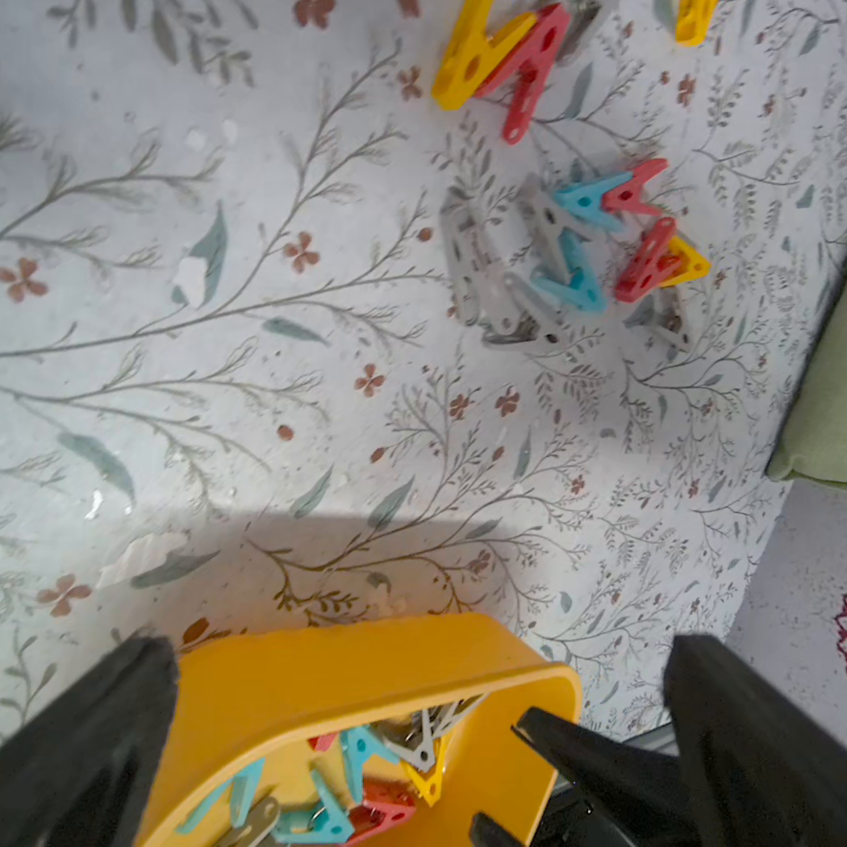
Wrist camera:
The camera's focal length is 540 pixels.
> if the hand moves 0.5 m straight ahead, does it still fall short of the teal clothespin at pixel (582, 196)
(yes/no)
no
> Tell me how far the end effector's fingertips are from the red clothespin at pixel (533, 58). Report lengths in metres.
I estimate 0.221 m.
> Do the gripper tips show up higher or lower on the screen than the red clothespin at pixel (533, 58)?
In the camera image, the gripper tips appear lower than the red clothespin at pixel (533, 58).
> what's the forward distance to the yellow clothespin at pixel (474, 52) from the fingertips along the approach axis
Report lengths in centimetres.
About 17.7 cm.
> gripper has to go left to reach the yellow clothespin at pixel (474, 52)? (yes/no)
no
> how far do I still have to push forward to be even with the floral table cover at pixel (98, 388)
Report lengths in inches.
3.6 in from the fingertips.
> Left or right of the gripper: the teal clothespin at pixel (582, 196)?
Right, that's it.
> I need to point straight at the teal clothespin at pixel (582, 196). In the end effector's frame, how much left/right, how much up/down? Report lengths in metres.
It's 0.074 m right and 0.034 m up in the gripper's frame.
